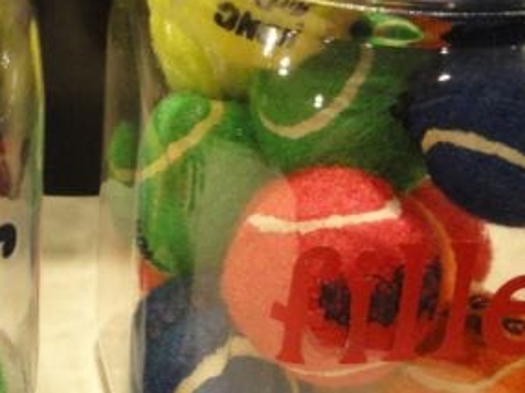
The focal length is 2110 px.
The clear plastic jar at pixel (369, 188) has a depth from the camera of 49 cm.
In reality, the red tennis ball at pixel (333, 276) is 5 cm wide.
